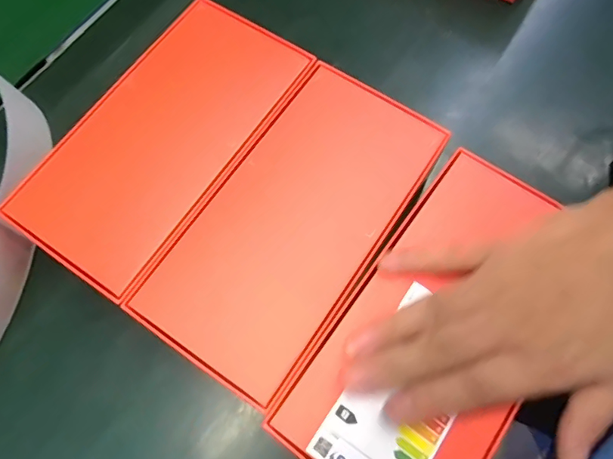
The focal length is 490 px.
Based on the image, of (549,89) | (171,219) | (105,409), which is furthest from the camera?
(549,89)

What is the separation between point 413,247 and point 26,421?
249mm

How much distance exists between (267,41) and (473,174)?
14.5cm

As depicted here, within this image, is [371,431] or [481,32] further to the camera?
[481,32]

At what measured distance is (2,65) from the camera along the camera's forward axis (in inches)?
49.75

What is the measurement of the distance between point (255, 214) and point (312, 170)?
0.043m

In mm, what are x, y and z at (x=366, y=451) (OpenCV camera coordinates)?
(27, 100, 220)

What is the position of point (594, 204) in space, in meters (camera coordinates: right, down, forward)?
(0.134, -0.011, 0.231)

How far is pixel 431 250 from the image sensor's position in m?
0.244

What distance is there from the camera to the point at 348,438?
0.222m

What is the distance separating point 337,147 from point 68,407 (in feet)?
0.752

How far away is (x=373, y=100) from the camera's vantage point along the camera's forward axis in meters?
0.284

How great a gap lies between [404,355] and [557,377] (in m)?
0.065

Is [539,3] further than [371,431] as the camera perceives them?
Yes

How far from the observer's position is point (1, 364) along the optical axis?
287 mm

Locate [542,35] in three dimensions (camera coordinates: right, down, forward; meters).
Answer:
(0.180, -0.149, 0.376)

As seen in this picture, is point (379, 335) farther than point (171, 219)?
No

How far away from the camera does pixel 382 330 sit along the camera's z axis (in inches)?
8.90

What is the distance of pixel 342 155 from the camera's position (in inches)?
11.26

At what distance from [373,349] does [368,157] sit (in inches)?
4.51

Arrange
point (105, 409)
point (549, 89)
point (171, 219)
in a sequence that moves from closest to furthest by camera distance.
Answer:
1. point (171, 219)
2. point (105, 409)
3. point (549, 89)

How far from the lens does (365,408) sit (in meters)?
0.226

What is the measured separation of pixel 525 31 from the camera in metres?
0.381
